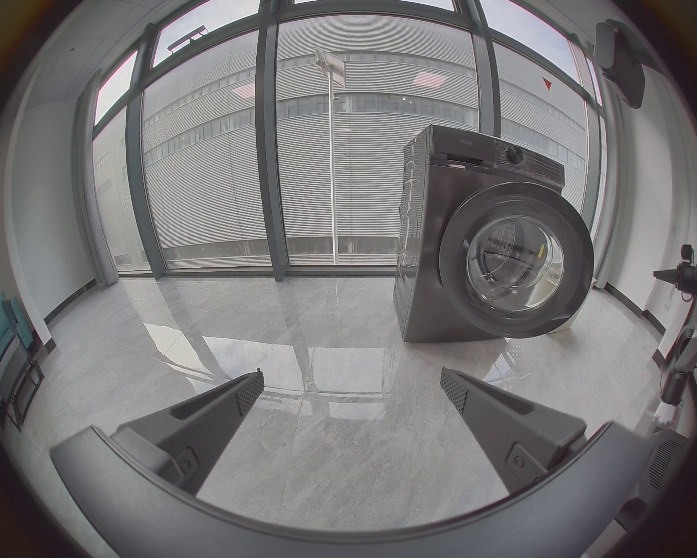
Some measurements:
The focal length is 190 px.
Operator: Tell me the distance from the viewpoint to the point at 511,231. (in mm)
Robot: The distance between the lens and the point at 511,231 is 537 millimetres.
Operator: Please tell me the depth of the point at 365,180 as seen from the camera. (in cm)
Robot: The point at 365,180 sits 115.0 centimetres from the camera.
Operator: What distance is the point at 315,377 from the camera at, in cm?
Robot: The depth of the point at 315,377 is 66.0 centimetres.
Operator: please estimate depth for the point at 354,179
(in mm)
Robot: In this image, the depth of the point at 354,179 is roughly 1151 millimetres.
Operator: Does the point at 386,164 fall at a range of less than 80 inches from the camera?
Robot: yes
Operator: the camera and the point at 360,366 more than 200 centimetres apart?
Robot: no
